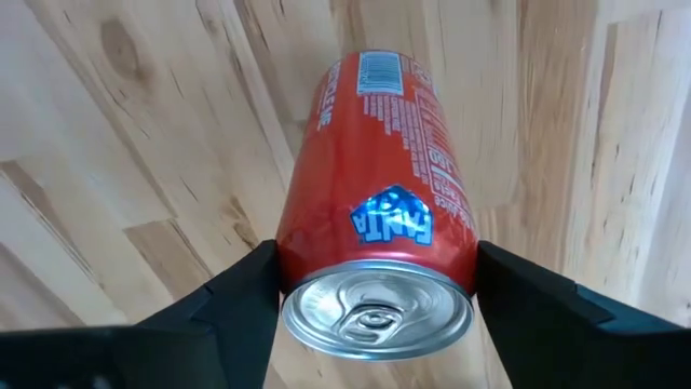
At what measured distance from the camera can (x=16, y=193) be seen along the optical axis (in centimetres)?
22.2

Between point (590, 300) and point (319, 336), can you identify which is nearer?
point (590, 300)

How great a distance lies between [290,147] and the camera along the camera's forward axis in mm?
207

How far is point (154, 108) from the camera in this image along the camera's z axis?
194 mm

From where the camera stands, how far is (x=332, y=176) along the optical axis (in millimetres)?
99

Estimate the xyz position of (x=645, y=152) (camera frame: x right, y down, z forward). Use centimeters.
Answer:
(17.8, -2.6, 20.9)

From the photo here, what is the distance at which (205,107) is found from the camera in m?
0.194

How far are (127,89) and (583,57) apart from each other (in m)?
0.243

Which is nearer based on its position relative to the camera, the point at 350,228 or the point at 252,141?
the point at 350,228

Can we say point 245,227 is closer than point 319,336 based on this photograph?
No

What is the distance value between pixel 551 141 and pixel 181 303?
0.694ft

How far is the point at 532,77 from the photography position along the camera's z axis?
186mm

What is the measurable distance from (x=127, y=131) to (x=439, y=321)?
0.199 m

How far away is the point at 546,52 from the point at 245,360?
0.196 m

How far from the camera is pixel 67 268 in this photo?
0.256 metres

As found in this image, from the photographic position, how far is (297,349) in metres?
0.307

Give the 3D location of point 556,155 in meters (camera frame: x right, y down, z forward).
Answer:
(0.124, -0.025, 0.210)

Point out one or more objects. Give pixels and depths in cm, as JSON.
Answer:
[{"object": "red Fanta can", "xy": [377, 195], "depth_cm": 9.1}]
